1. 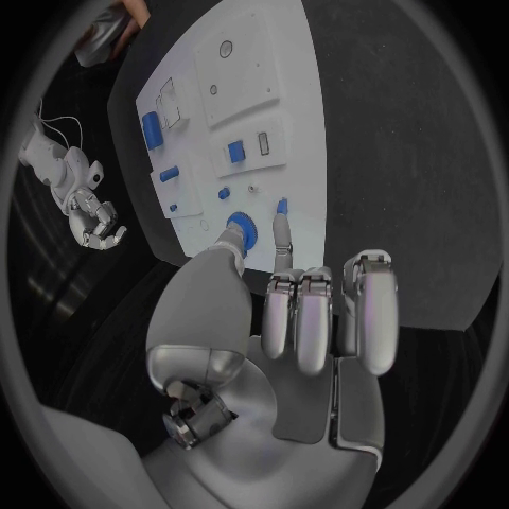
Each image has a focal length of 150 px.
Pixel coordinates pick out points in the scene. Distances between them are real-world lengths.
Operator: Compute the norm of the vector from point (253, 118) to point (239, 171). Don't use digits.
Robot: six centimetres
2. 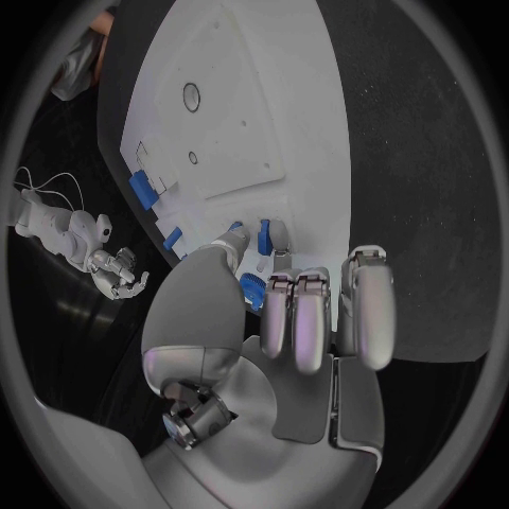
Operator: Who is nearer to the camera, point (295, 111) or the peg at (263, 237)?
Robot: point (295, 111)
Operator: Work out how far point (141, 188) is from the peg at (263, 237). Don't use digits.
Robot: twenty-four centimetres
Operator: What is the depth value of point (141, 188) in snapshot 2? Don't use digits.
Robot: twenty centimetres
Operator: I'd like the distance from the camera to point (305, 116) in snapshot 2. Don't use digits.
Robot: seven centimetres
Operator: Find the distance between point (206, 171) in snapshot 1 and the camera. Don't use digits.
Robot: twenty-three centimetres
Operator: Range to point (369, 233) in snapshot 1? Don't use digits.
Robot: seventeen centimetres
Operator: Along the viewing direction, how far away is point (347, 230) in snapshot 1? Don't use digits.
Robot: eighteen centimetres
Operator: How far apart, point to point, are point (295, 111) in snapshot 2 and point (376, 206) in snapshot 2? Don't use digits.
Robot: eight centimetres
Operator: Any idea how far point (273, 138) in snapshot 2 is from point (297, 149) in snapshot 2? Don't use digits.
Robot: two centimetres
